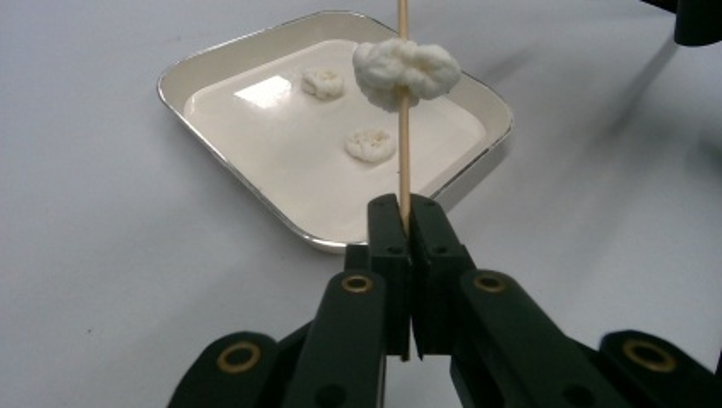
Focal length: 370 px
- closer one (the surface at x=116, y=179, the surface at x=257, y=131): the surface at x=116, y=179
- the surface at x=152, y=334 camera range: 5.1 inches
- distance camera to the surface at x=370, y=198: 7.0 inches
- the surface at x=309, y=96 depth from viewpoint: 8.6 inches
